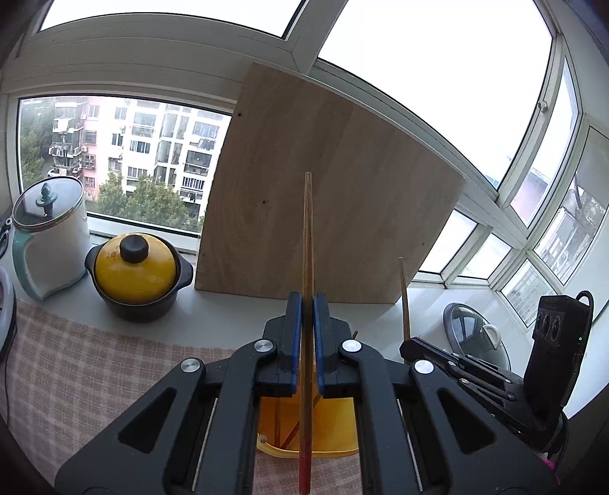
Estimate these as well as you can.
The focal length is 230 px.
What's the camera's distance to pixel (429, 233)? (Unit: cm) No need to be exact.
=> 54 centimetres
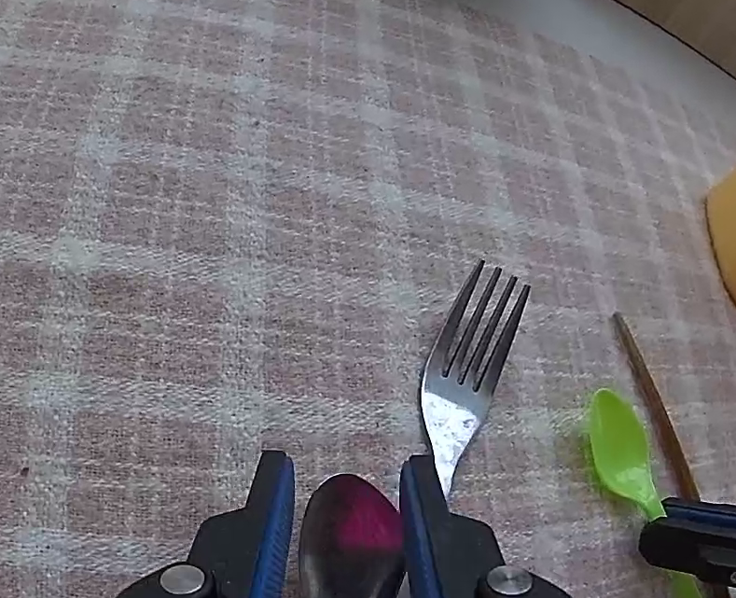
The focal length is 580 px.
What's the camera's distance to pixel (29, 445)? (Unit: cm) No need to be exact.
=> 12 centimetres
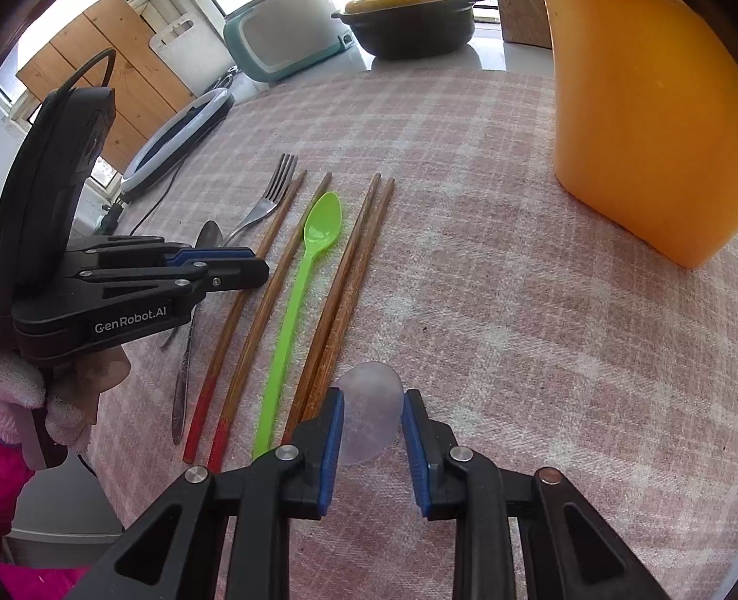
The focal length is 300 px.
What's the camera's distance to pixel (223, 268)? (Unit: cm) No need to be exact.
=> 15 centimetres
